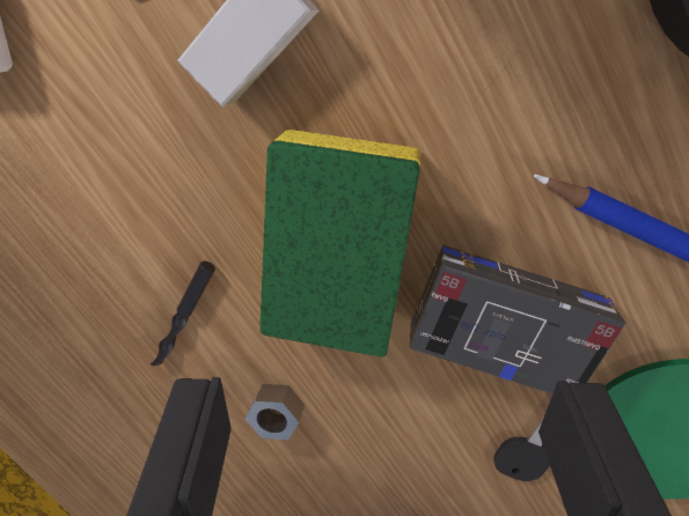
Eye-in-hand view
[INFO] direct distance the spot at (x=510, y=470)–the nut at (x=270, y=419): 13cm
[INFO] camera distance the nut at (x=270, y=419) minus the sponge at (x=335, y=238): 8cm
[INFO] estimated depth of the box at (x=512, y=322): 21cm
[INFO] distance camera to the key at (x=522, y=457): 26cm
